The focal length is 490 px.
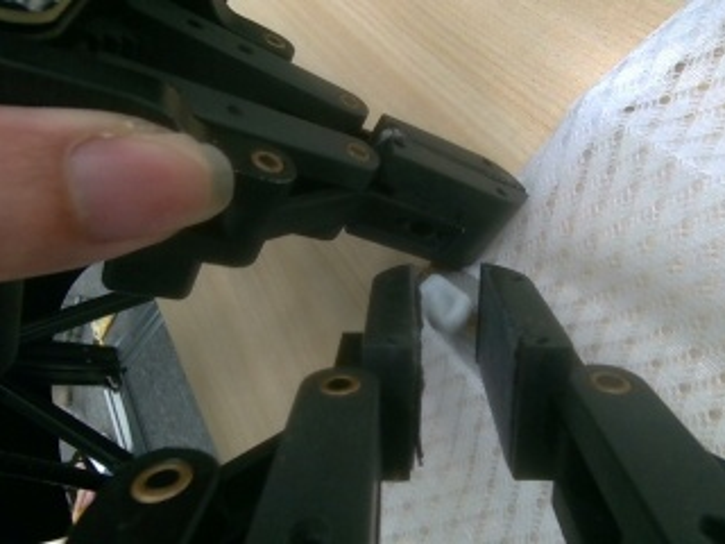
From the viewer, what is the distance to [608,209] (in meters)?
0.110

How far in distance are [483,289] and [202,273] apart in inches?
4.71

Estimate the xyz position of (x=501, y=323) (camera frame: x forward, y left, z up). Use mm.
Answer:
(92, -27, -10)

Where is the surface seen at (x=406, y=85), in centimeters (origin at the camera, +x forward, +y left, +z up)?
(16.1, -1.5, 6.1)

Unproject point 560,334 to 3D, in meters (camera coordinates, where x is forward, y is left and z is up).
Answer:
(0.083, -0.035, -0.011)

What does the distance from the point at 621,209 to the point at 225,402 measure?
0.135 m

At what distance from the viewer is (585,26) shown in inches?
5.07

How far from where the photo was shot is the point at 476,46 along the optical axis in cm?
14.8

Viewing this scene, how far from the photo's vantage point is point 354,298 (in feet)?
0.480

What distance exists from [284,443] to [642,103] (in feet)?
0.356

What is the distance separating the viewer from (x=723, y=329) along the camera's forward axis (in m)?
0.093

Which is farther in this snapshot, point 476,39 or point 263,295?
point 263,295

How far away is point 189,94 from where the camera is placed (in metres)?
0.070

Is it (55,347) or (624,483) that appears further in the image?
(55,347)

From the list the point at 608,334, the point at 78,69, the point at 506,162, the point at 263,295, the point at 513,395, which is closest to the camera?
the point at 78,69

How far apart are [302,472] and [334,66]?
6.17 inches

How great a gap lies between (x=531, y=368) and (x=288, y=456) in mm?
42

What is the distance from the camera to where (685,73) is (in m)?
0.107

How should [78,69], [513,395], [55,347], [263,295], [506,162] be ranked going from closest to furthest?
[78,69] < [513,395] < [506,162] < [263,295] < [55,347]

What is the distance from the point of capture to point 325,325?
151mm

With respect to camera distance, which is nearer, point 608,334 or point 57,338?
point 608,334

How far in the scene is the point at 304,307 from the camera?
6.19 inches

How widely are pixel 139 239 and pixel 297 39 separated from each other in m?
0.167
